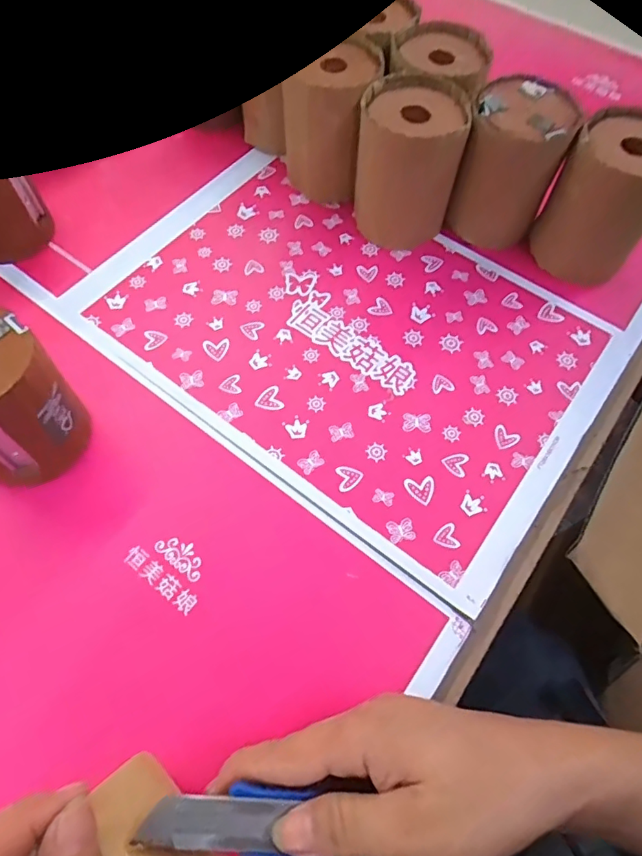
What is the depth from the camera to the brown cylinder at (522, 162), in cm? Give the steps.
Edge pixels: (548, 81), (466, 243)
Physical span across the view: about 15.8 cm
Span in pixels = sqrt((548 - 466)^2 + (243 - 81)^2) = 182 px
Focal length: about 510 px
Distance = focal length * physical span / span in pixels = 510 * 15.8 / 182 = 44.3 cm
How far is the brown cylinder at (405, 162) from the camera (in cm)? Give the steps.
Edge pixels: (418, 75), (405, 250)
Physical span across the view: about 15.3 cm
Span in pixels = sqrt((418 - 405)^2 + (250 - 75)^2) = 175 px
Distance = focal length * physical span / span in pixels = 510 * 15.3 / 175 = 44.6 cm
